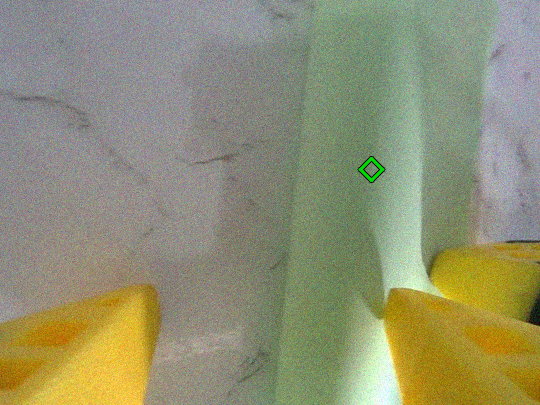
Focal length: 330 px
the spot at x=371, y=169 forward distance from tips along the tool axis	4.0cm.
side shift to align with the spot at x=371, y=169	Right by 3.5cm.
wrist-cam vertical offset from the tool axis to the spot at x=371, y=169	Up by 2.5cm.
